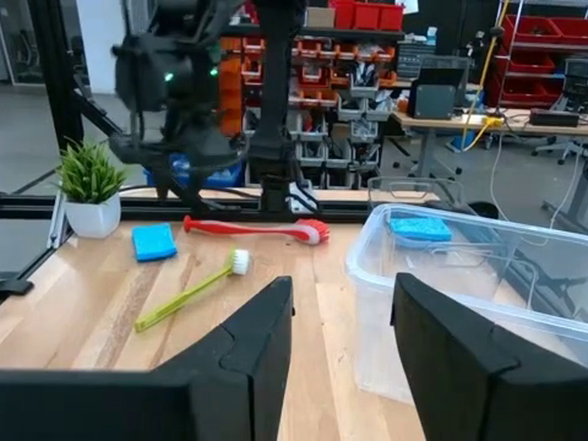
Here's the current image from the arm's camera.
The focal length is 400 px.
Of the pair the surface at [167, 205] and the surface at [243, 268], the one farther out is the surface at [167, 205].
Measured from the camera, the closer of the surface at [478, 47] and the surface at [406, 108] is the surface at [406, 108].
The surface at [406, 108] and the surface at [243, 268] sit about eighty-three inches from each other.
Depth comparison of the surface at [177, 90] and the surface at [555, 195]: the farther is the surface at [555, 195].
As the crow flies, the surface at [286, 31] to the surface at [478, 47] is one hundred forty-four inches.
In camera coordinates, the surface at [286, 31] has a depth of twenty-five inches.
